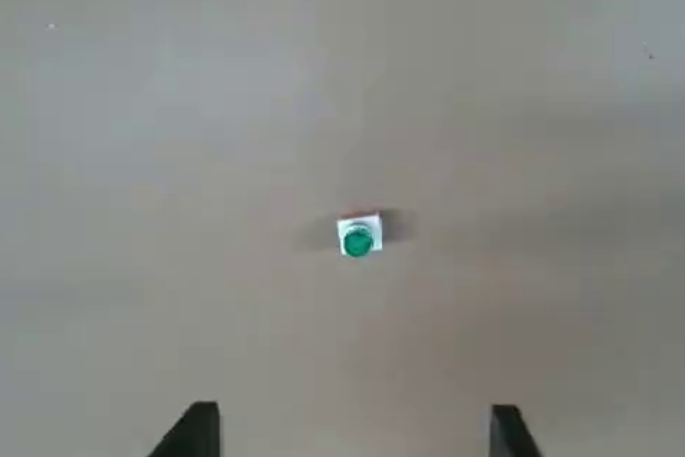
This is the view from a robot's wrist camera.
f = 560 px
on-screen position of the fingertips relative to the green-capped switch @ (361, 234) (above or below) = below
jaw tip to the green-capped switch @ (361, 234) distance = 0.315 m
